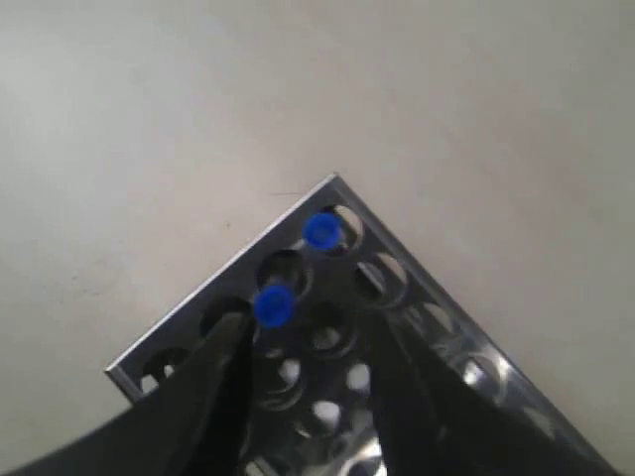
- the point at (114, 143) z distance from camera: 27.9 centimeters.
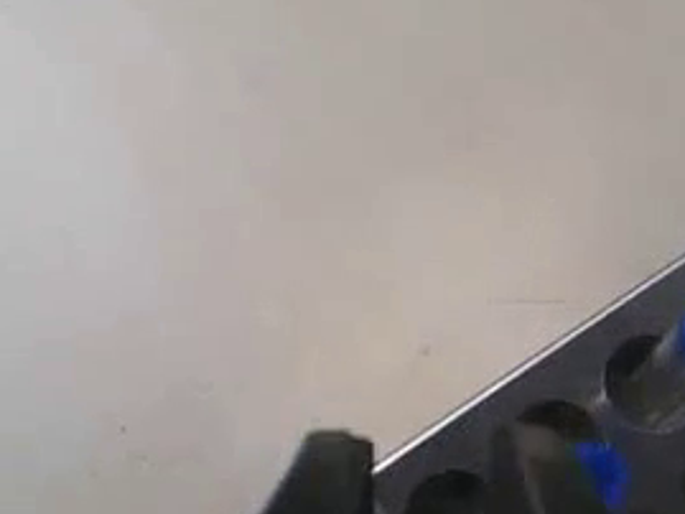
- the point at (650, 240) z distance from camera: 36.7 centimeters.
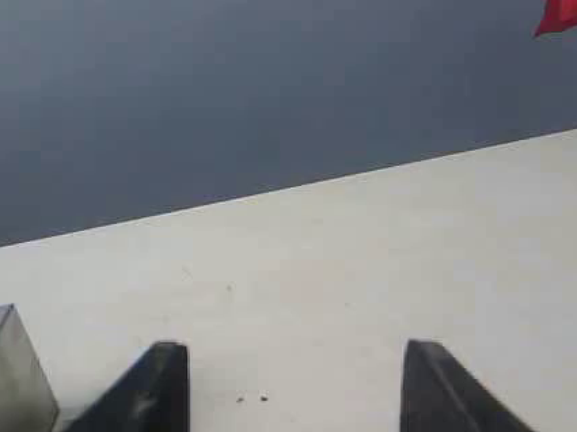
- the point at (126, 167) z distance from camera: 84.1 centimeters.
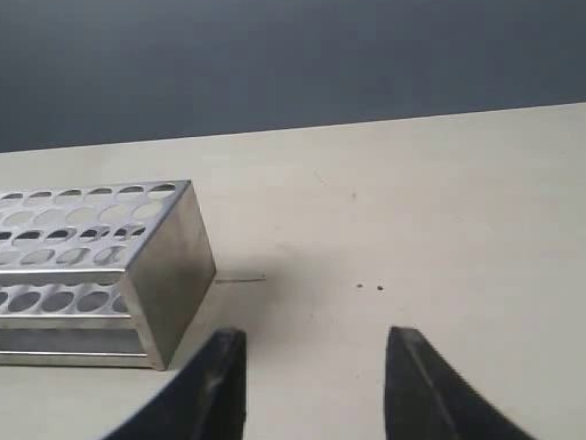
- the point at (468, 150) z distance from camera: 57.8 centimeters.
